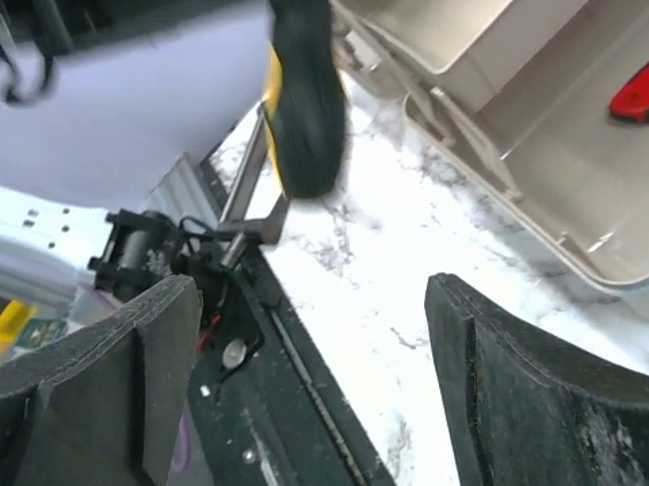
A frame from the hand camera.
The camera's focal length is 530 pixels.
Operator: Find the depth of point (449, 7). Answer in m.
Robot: Maybe 0.356 metres.
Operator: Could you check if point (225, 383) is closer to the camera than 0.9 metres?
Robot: yes
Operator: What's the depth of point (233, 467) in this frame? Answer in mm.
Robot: Maybe 486 millimetres.
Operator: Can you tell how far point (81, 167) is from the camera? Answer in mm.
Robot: Around 752 millimetres.
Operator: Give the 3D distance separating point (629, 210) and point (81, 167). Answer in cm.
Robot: 68.5 centimetres
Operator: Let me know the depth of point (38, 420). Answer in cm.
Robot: Its depth is about 6.9 centimetres.
